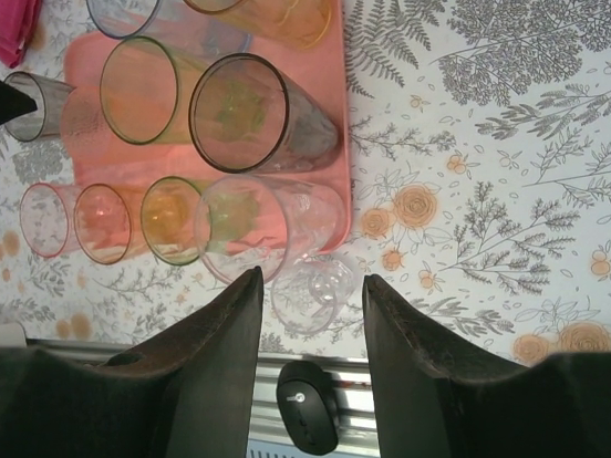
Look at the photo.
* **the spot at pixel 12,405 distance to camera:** 34 millimeters.
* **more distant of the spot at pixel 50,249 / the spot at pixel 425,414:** The spot at pixel 50,249.
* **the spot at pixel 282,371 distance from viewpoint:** 462 millimeters.
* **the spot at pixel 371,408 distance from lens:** 441 millimeters.
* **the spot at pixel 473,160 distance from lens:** 373 millimeters.
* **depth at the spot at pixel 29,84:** 479 millimeters.
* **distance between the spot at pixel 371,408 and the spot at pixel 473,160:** 263 millimeters.
